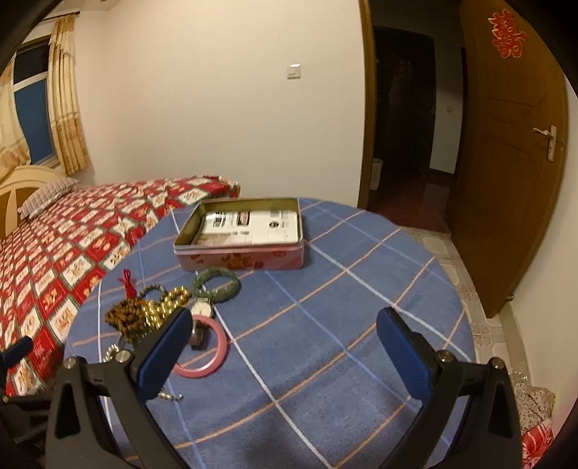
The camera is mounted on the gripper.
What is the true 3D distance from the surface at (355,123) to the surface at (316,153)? ~33.6 centimetres
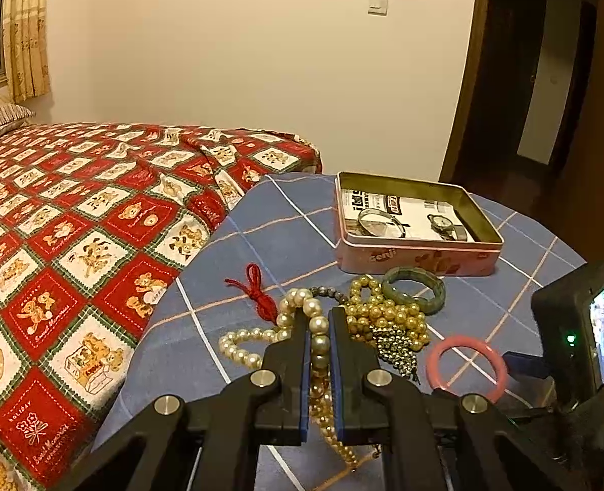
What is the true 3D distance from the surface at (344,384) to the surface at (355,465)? ~14.6 centimetres
